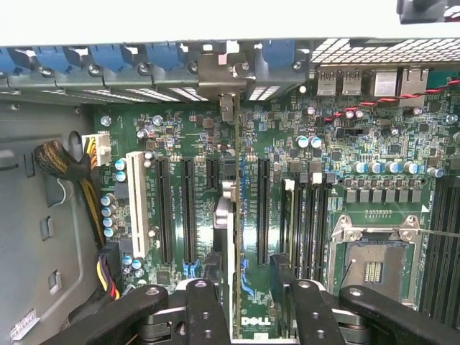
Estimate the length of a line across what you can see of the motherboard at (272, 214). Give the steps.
Physical size ≈ 27.2 cm
Edges: (105, 228), (433, 201)
Size in the image = √((433 - 105)² + (228 - 201)²) = 329 px
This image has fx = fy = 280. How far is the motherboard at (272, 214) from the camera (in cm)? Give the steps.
Depth = focal length · physical size / size in the image = 280 · 27.2 / 329 = 23.1 cm
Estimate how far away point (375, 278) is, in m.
0.243
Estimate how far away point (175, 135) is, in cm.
22.7
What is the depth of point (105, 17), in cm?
7.0
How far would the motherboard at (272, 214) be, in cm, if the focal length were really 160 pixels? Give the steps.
Depth = focal length · physical size / size in the image = 160 · 27.2 / 329 = 13.2 cm
